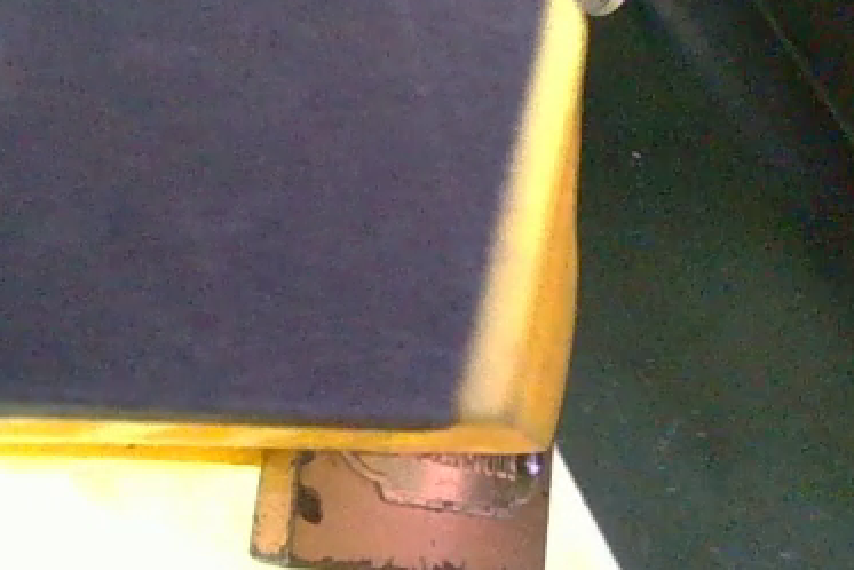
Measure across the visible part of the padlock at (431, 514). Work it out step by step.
Actual span: about 2.7 cm
Edges: (254, 507), (547, 519)
Span in pixels = sqrt((547 - 254)^2 + (519 - 507)^2) = 293 px
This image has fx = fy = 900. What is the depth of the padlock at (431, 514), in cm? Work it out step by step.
Distance from the camera = focal length * actual span / span in pixels = 900 * 2.7 / 293 = 8.3 cm
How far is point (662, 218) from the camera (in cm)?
11.6
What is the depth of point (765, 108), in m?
0.098
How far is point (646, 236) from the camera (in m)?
0.119
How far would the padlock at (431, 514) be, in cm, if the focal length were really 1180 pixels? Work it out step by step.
Distance from the camera = focal length * actual span / span in pixels = 1180 * 2.7 / 293 = 10.9 cm
